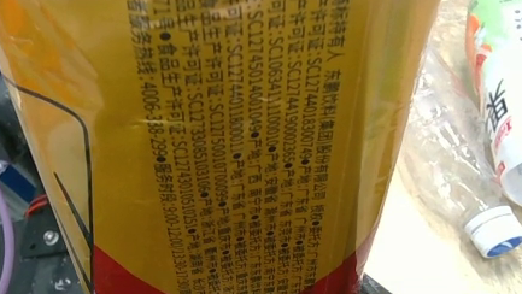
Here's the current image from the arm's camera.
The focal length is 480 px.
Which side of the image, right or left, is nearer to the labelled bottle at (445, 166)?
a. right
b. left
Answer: a.
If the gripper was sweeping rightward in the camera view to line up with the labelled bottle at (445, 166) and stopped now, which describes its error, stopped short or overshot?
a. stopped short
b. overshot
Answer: a.
